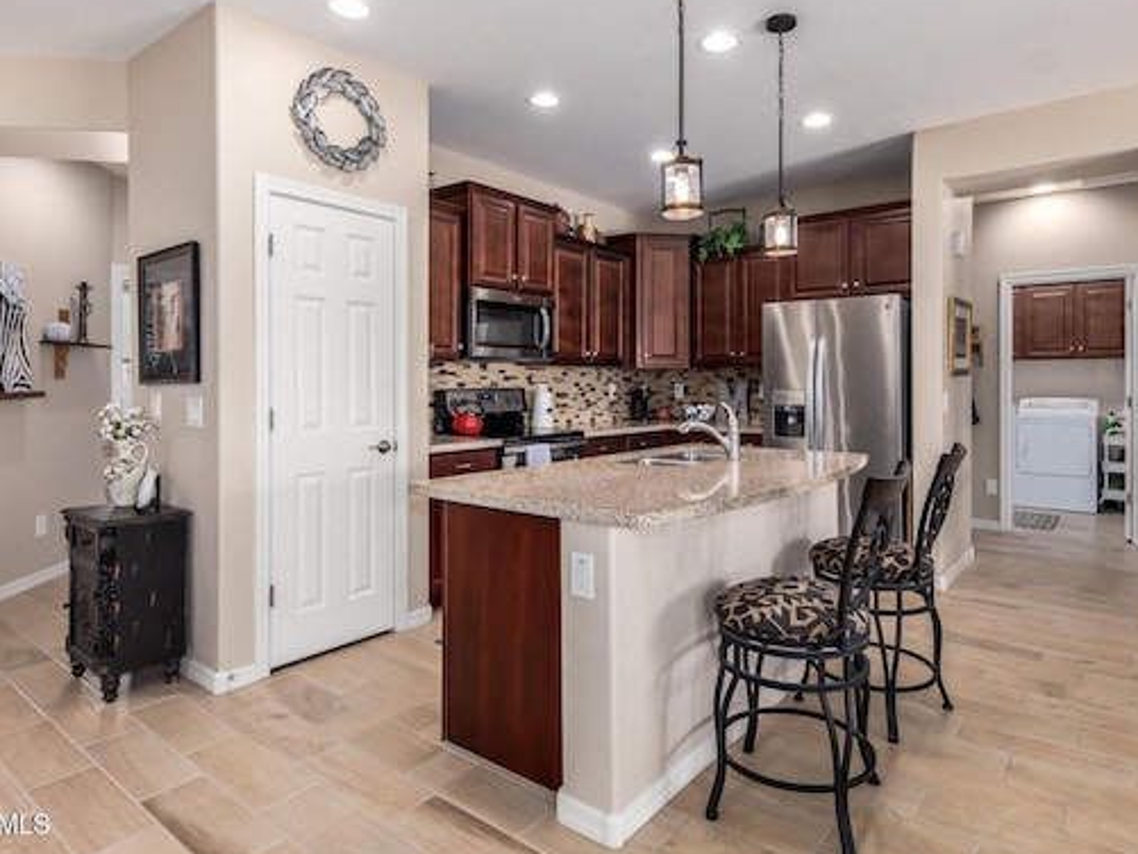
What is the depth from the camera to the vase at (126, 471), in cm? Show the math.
Edge pixels: (132, 443), (116, 506)
Physical size across the view ≈ 27.1 cm
Apparent size = √((132 - 116)² + (506 - 443)²) = 65 px
Focal length ≈ 720 px
Distance from the camera = focal length × physical size / apparent size = 720 × 27.1 / 65 = 300.2 cm
